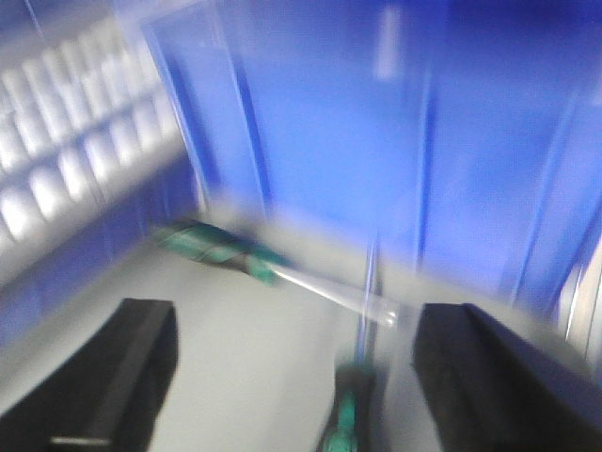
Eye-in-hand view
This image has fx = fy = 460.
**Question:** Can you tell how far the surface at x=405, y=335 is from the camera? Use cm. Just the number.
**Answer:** 33.0

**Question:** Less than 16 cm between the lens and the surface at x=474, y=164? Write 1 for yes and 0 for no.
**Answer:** 0

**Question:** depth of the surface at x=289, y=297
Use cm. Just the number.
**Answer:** 37.0

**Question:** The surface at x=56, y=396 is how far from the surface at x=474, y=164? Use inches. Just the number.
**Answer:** 9.3

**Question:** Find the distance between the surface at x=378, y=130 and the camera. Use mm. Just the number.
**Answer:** 282

